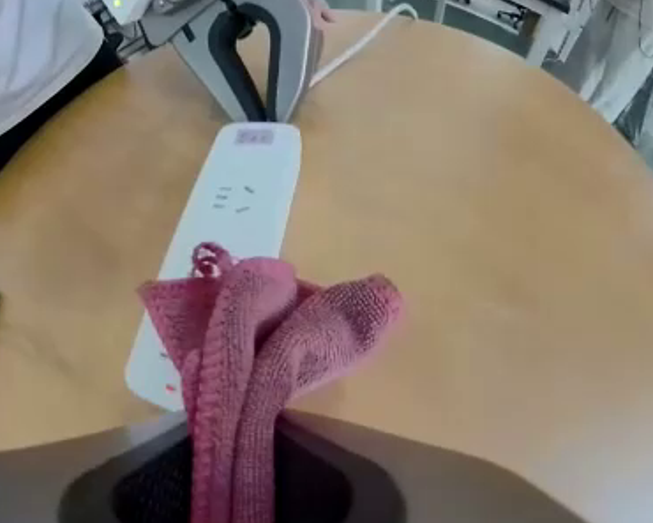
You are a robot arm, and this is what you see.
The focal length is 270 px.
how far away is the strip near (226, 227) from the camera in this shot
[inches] 5.3
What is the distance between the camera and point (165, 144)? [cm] 19.5
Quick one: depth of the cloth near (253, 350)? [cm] 8.5
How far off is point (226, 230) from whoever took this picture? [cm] 13.4
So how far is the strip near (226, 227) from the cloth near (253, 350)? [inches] 3.0
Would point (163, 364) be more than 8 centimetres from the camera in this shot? yes
